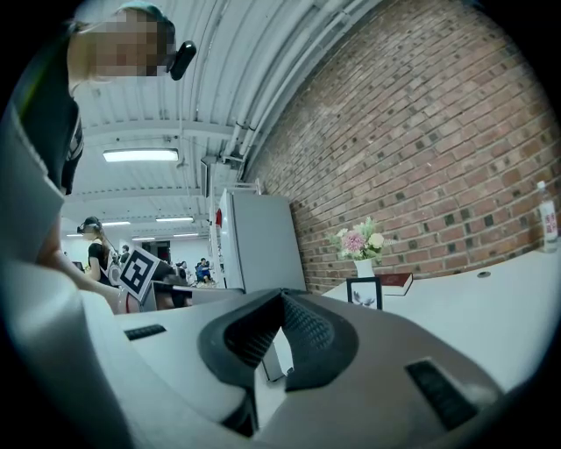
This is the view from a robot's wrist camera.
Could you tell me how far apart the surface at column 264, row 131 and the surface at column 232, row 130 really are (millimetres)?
approx. 502 mm
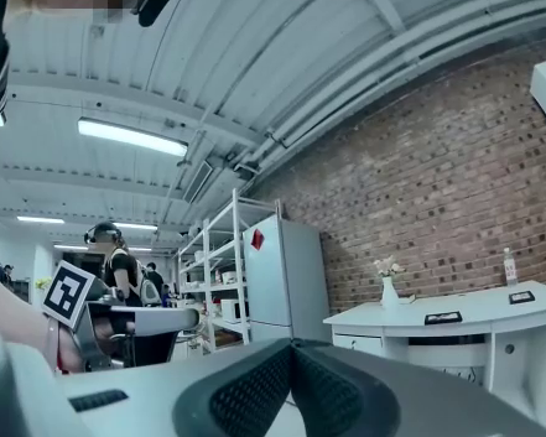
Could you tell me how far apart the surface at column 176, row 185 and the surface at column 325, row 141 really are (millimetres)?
approx. 2951 mm
